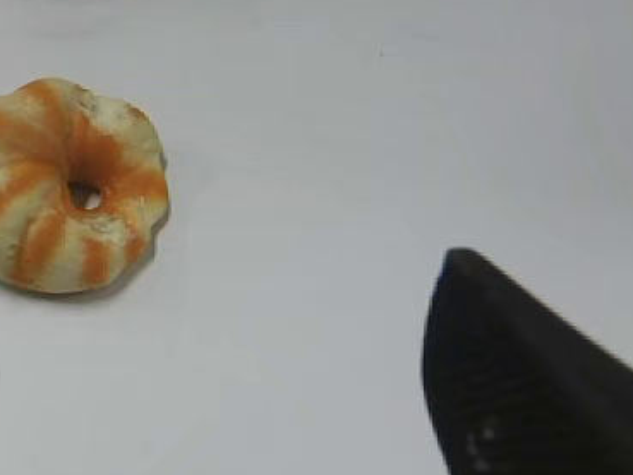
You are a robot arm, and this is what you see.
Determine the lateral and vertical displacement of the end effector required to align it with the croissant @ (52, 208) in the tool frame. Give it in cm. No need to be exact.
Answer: left: 6 centimetres; down: 9 centimetres
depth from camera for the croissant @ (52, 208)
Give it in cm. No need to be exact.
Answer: about 35 centimetres
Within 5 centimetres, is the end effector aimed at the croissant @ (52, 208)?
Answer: no
